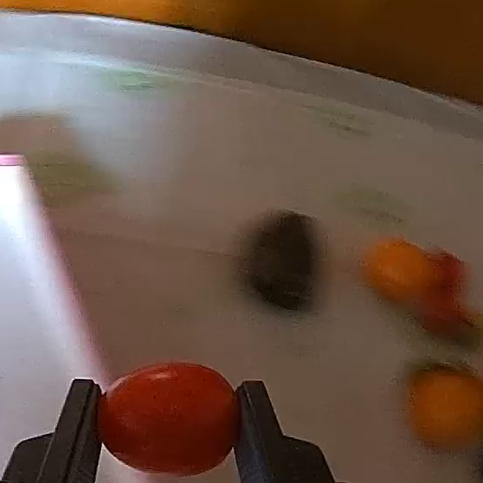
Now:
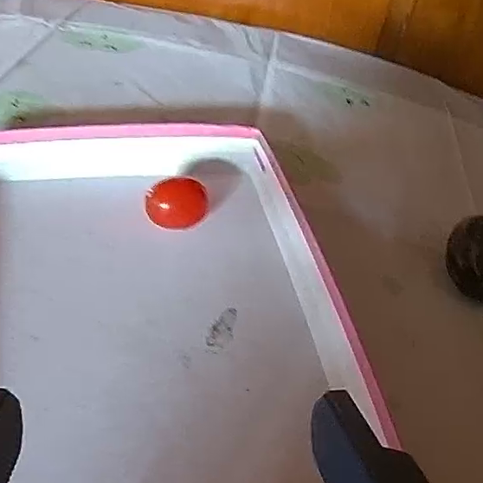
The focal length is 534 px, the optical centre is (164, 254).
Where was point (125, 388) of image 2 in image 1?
out of view
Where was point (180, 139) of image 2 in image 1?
out of view
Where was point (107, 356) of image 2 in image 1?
out of view
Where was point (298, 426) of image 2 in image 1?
out of view
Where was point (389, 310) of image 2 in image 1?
[179, 342]
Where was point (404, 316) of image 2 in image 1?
[198, 346]
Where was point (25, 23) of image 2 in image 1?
out of view
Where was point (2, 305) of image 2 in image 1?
out of view
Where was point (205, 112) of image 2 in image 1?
out of view
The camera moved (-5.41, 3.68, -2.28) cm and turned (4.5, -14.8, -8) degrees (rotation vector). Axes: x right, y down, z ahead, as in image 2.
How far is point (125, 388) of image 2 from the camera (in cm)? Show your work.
In image 1: out of view, so can't triangulate
Depth by eye ≈ 21.1 cm
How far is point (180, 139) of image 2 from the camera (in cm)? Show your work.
In image 1: out of view, so can't triangulate
Depth by eye ≈ 29.2 cm
